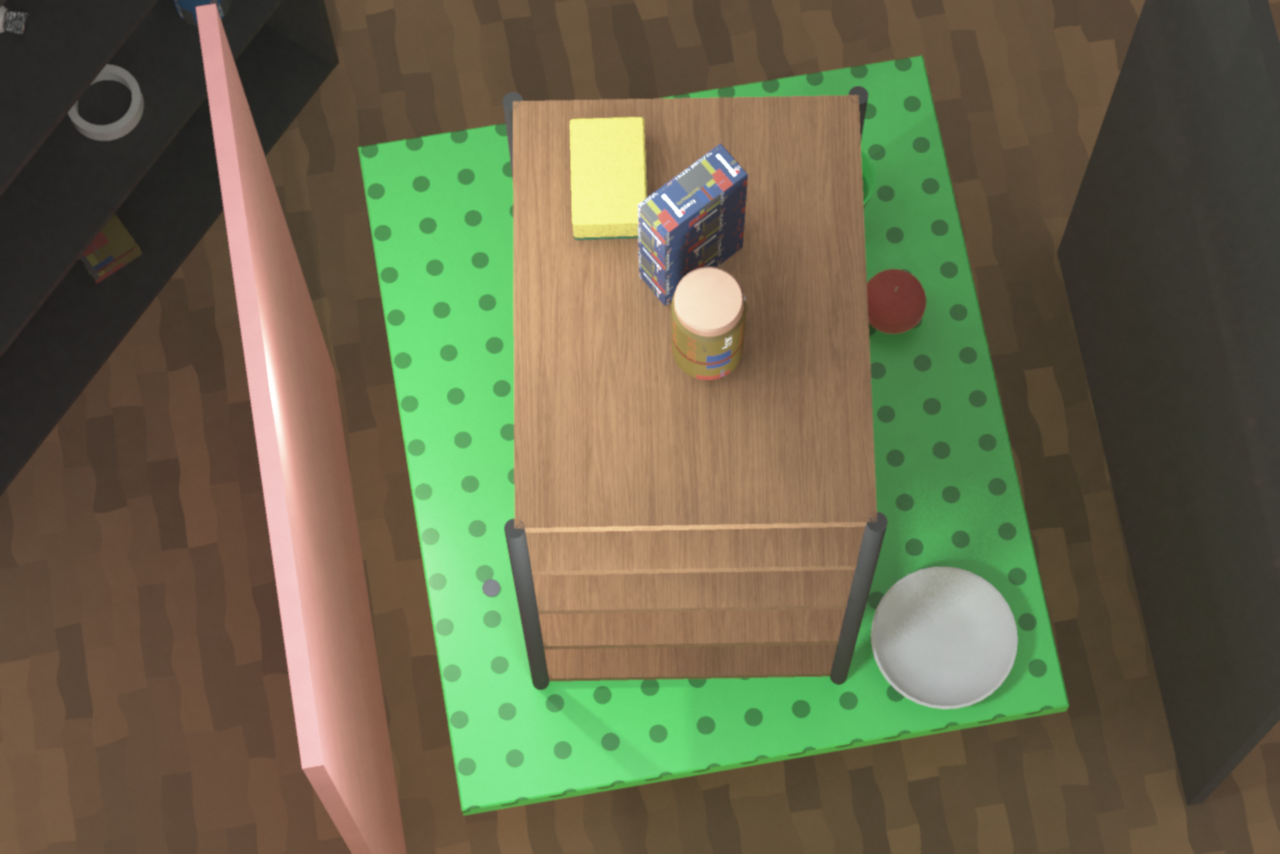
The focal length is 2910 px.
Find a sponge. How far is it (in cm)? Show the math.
Position in the image: (607, 177)
Opposite edges: (607, 118), (610, 238)
Size in pixels = sqrt((610 - 607)**2 + (238 - 118)**2) = 120 px
Actual size ~ 11.0 cm
Depth = focal length * actual size / size in pixels = 2910 * 11.0 / 120 = 266.8 cm
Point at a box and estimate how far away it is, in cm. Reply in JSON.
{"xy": [692, 222], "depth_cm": 247.7}
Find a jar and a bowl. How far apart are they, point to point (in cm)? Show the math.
Jar: at (708, 323), depth ~ 247.9 cm
Bowl: at (944, 637), depth ~ 312.1 cm
Offset across the image ~ 41.3 cm
Depth offset = 312.1 - 247.9 = 64.2 cm
Distance = sqrt(offset across the image**2 + depth offset**2) = sqrt(41.3**2 + 64.2**2) = 76.3 cm
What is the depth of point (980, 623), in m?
3.122
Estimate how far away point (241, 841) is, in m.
3.819
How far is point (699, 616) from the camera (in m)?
2.972
